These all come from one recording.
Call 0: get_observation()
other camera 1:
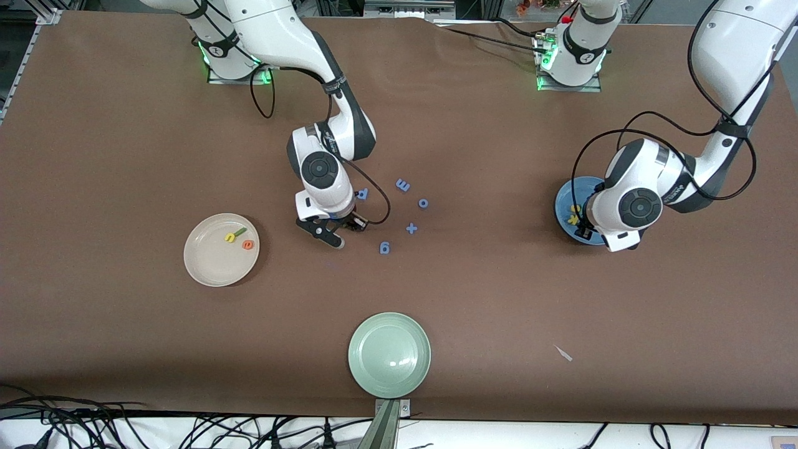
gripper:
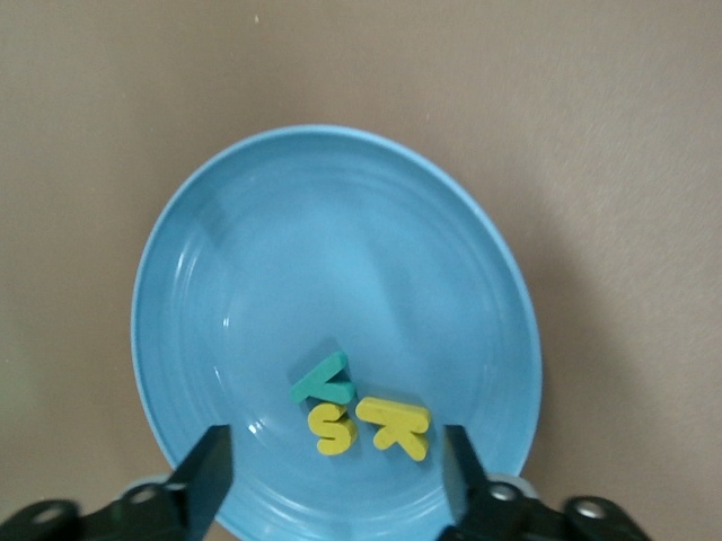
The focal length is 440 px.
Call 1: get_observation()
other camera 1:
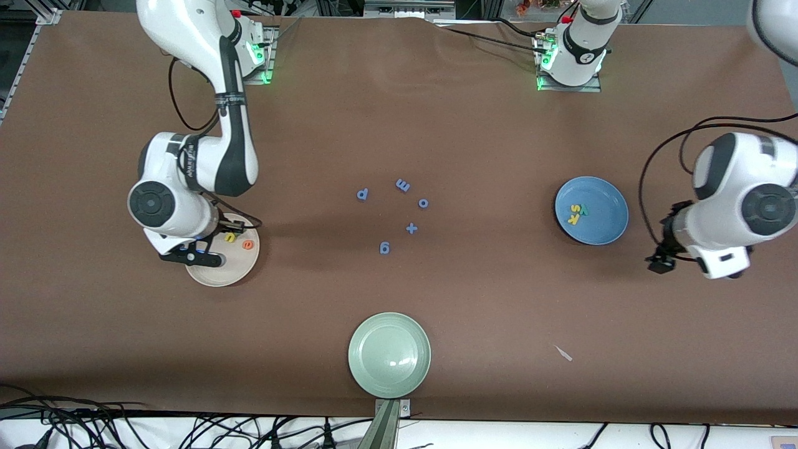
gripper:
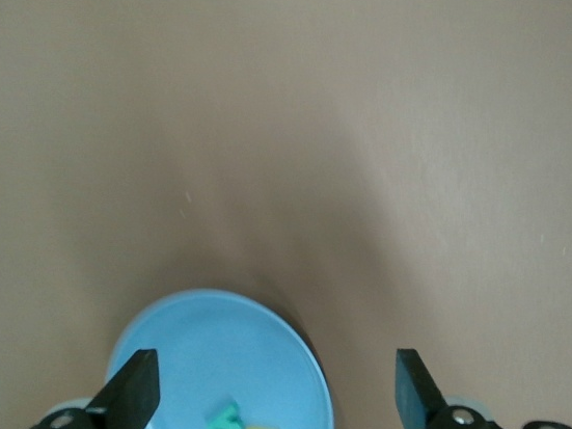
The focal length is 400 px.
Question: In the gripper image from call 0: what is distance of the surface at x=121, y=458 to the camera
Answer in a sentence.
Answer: Its depth is about 0.27 m.

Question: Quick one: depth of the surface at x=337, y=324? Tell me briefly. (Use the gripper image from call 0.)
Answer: Somewhere near 0.21 m.

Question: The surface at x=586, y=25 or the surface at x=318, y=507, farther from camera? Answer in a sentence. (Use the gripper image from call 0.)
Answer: The surface at x=318, y=507 is the farther one.

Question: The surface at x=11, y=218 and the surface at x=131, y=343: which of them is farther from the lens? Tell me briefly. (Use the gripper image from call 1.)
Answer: Farther: the surface at x=11, y=218

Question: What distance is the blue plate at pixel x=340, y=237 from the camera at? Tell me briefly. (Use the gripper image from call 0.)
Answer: About 0.21 m from the camera.

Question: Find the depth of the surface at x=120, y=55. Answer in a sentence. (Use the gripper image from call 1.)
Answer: The depth is 0.38 m.

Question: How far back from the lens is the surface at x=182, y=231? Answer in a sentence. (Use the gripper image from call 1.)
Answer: Its depth is about 0.37 m.

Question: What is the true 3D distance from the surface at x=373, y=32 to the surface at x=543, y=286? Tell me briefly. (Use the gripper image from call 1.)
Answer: About 0.24 m apart.

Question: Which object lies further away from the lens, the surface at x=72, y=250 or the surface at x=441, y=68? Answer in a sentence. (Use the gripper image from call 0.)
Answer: It would be the surface at x=72, y=250.

